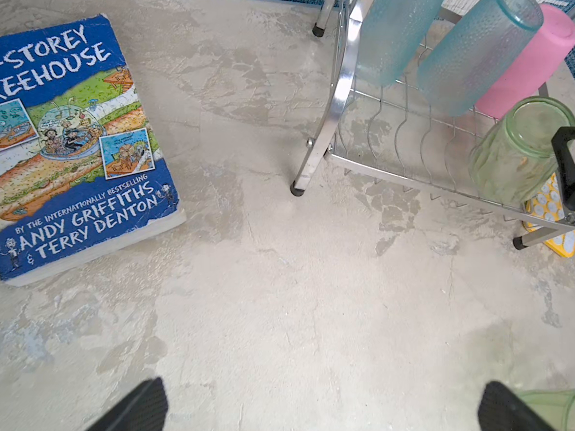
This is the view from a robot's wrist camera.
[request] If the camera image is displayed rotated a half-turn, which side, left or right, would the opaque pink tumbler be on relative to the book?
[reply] left
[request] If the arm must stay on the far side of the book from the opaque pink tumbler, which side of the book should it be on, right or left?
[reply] left
